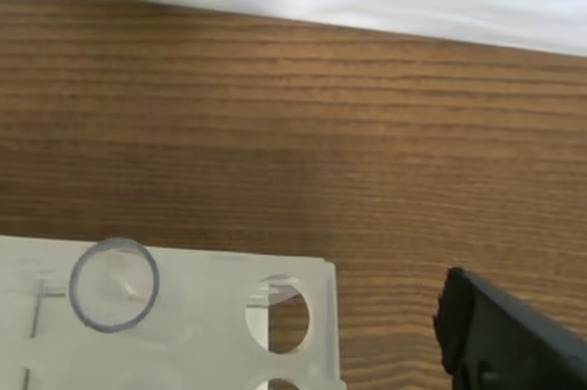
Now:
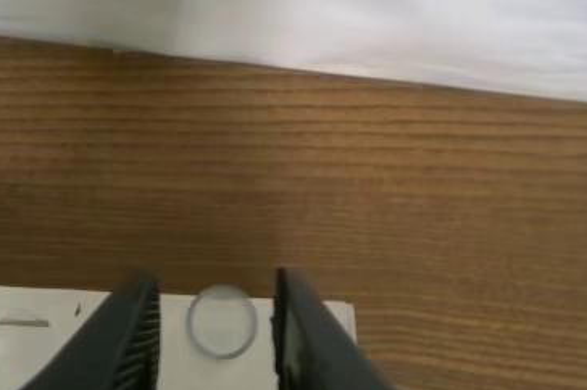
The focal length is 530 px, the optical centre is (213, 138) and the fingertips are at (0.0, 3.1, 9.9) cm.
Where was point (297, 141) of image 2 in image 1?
[303, 95]
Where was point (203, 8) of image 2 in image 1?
out of view
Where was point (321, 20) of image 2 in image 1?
out of view
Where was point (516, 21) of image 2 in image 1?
out of view
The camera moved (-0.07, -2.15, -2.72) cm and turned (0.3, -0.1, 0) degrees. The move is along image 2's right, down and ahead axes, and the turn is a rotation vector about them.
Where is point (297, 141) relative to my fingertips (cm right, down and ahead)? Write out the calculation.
In image 1: (303, 95)
Lens distortion: small
Without the rotation = (303, 95) rotated by (-0.3, 0.1, 0) degrees = (304, 98)
Shift in y = 98 - 141 = -43 px
Pixels from centre = 98 - 138 = -40 px
Depth = (focal length * move down - pixels from centre * move ahead) / shift = (530 * (-2.15) - (-40) * (-2.72)) / (-43) = (-1139.5 - 108.8) / (-43) = -1248.3 / (-43) = 29.0 cm
Right of the camera = (x - centre x) * depth / focal length = (297 - 213) * 29.0 / 530 = 4.6 cm
Down from the camera = (y - centre y) * depth / focal length = (141 - 138) * 29.0 / 530 = 0.2 cm
From the fingertips = (right, down, depth) - fingertips = (4.6, 0.2, 29.0) - (0.0, 3.1, 9.9) = (4.6, -2.9, 19.1) cm
Would the fingertips close on that exact spot? no
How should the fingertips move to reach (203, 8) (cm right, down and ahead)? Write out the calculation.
In image 1: out of view, so can't triangulate
Depth by eye ≈ 27.7 cm
Right of the camera = (x - centre x) * depth / focal length = (203 - 213) * 27.7 / 530 = -0.5 cm
Down from the camera = (y - centre y) * depth / focal length = (8 - 138) * 27.7 / 530 = -6.8 cm
From the fingertips = (right, down, depth) - fingertips = (-0.5, -6.8, 27.7) - (0.0, 3.1, 9.9) = (-0.5, -9.9, 17.8) cm
Would the fingertips close on that exact spot? no
